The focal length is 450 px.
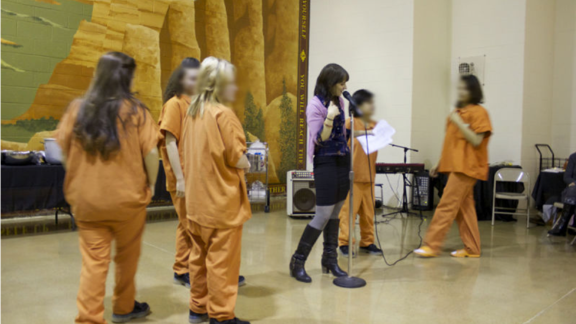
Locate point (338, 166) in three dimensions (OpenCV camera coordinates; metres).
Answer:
(0.31, 0.03, 2.82)

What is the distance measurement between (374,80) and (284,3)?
1.91 m

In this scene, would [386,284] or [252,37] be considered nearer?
[386,284]

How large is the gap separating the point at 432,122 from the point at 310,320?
5013mm

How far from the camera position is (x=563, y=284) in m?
3.09

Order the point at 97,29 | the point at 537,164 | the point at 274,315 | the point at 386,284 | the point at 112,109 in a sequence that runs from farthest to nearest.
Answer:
1. the point at 537,164
2. the point at 97,29
3. the point at 386,284
4. the point at 274,315
5. the point at 112,109

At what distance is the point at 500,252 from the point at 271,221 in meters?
2.44

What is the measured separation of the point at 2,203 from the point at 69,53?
429 cm

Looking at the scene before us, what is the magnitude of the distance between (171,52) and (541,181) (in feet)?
15.9

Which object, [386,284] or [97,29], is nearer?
[386,284]

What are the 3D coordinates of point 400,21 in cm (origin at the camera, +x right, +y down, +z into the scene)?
(161, -201, 646)

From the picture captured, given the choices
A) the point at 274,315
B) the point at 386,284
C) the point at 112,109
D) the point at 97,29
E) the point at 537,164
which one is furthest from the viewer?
the point at 537,164

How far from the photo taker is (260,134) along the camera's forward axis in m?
6.95

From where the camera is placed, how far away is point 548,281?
10.4ft

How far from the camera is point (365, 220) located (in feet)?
12.5

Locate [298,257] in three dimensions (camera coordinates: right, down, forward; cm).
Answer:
(7, 64, 304)

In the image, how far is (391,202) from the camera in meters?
6.61

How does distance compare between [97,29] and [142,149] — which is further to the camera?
[97,29]

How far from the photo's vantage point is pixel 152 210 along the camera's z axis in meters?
5.18

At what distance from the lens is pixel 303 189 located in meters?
5.50

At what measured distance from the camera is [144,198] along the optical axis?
1.72 metres

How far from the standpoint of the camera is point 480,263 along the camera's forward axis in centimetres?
362

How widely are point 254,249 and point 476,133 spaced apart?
80.7 inches
